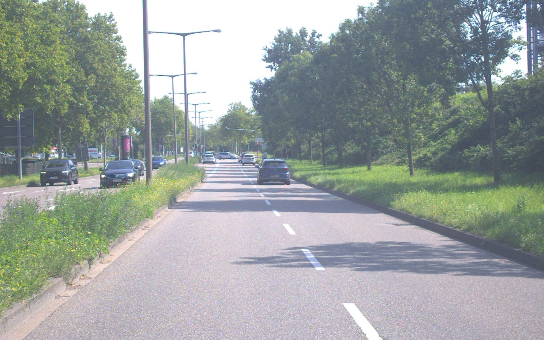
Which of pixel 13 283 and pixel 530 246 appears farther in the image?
pixel 530 246

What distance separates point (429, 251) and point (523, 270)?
290cm

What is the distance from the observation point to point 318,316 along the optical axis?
942 cm

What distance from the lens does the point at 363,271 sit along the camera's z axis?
13300 mm

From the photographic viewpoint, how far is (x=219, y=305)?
33.2ft

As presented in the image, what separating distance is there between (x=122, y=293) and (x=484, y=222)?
8.95m

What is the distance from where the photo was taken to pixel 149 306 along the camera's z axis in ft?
32.6

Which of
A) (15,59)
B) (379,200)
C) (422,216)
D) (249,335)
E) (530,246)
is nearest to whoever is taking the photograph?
(249,335)

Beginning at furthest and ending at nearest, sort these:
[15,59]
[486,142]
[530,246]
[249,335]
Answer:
[486,142]
[15,59]
[530,246]
[249,335]

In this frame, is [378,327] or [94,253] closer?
[378,327]

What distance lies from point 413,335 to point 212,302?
8.90ft

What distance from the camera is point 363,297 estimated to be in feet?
35.0

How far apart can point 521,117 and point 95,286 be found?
38.0 m

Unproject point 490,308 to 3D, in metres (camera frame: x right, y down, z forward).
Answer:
(2.26, 1.45, 9.96)

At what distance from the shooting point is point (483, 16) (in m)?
31.0

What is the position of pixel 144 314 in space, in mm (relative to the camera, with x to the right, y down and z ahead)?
(-1240, 1448, 9546)

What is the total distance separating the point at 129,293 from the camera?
11.0 metres

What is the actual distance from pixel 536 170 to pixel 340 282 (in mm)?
25662

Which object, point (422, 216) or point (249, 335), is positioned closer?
point (249, 335)

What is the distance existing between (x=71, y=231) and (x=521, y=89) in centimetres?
3562

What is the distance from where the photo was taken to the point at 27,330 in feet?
28.1

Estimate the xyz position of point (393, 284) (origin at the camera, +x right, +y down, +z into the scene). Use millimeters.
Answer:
(1494, 1420, 11776)

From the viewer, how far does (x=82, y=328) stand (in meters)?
8.74
